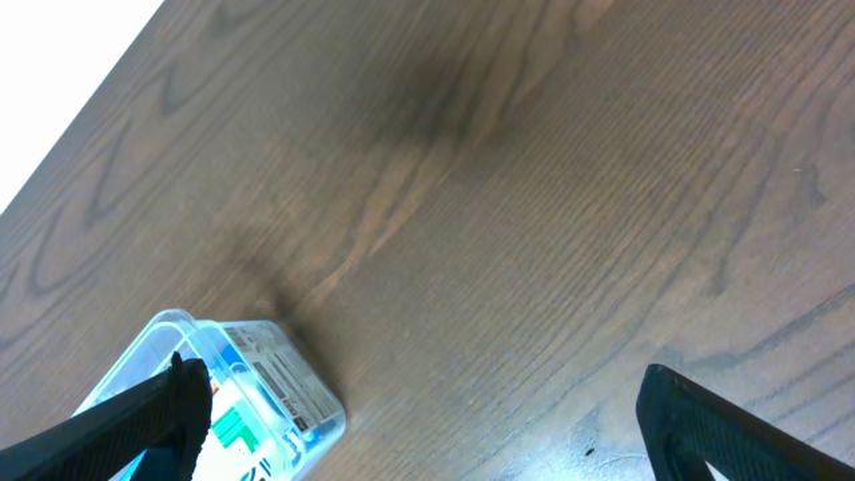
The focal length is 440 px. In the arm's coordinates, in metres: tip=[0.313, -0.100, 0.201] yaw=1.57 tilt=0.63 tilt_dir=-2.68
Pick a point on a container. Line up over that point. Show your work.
Container: at (277, 413)
Going straight down, the gripper lands at: (521, 328)
Offset right in the image ≈ -0.147 m
Offset up in the image ≈ -0.054 m
Image right, in the arm's axes = (cos(yaw), sin(yaw)) = (cos(1.57), sin(1.57)) = (0.001, 1.000)
Image up, in the arm's axes = (-sin(yaw), cos(yaw)) = (-1.000, 0.001)
Move = offset right * image right + offset up * image up = -0.147 * (0.001, 1.000) + (-0.054) * (-1.000, 0.001) = (0.054, -0.147) m
Goal = tip + move = (0.313, -0.100) + (0.054, -0.147) = (0.367, -0.247) m
Length of the move = sqrt(0.054^2 + (-0.147)^2) = 0.157 m
Already lined up (within 0.02 m)? 0.157 >= 0.02, so no
